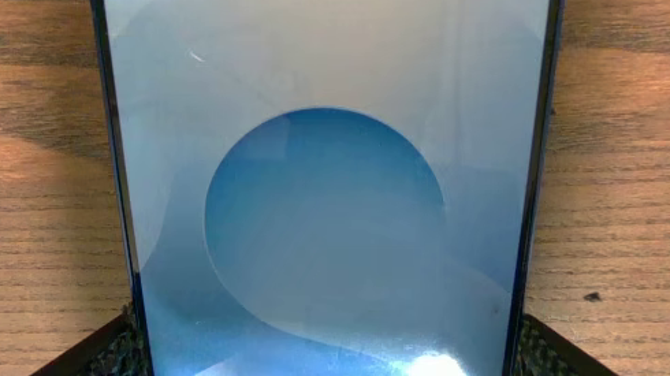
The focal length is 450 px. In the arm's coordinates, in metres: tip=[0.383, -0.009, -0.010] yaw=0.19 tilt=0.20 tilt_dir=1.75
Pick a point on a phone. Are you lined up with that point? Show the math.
Phone: pixel (328, 67)
Spot straight below the gripper: (325, 342)
Offset right in the image: about 0.001 m
Offset up in the image: about 0.057 m
Image right, in the arm's axes = (cos(yaw), sin(yaw)) = (cos(0.19), sin(0.19)) = (0.982, 0.189)
Image up, in the arm's axes = (-sin(yaw), cos(yaw)) = (-0.189, 0.982)
Move = offset right * image right + offset up * image up = 0.001 * (0.982, 0.189) + 0.057 * (-0.189, 0.982) = (-0.010, 0.056) m
New position = tip + move = (0.383, -0.009) + (-0.010, 0.056) = (0.373, 0.047) m
Distance to move = sqrt((-0.010)^2 + 0.056^2) = 0.057 m
Lined up (within 0.02 m)? 0.057 >= 0.02, so no
